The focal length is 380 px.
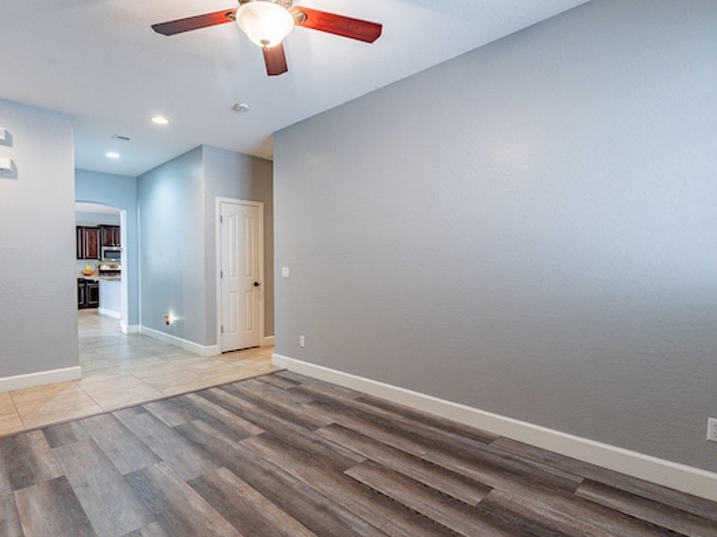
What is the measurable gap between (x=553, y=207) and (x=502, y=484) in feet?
5.73

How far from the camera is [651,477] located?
7.59 feet

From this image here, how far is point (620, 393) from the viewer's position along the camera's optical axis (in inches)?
94.5

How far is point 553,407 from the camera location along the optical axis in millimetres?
2643

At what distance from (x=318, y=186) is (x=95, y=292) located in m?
8.91

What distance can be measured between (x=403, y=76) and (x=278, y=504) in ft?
10.7

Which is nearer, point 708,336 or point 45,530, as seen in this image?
point 45,530

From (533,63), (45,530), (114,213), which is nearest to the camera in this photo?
(45,530)

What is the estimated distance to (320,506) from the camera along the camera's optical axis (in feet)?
6.45

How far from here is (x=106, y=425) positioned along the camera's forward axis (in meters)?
2.78

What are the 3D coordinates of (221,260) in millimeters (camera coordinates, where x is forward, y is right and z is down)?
(5079, -1919, -109)

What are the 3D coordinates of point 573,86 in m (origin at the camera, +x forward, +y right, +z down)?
(2.51, 1.37, -1.17)

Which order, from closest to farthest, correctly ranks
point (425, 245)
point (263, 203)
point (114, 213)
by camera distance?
point (425, 245) < point (263, 203) < point (114, 213)

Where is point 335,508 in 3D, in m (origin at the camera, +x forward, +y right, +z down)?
(1.95, -0.13, 1.23)

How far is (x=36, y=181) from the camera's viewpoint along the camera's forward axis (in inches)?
140

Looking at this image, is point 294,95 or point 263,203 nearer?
point 294,95

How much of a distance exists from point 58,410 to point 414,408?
3.05 metres

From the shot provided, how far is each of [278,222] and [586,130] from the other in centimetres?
313

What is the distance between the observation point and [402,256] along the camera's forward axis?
11.0 ft

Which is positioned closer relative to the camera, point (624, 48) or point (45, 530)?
point (45, 530)

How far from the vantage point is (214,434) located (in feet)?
8.81

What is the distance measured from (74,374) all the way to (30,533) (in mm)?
2669

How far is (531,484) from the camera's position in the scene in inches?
88.4
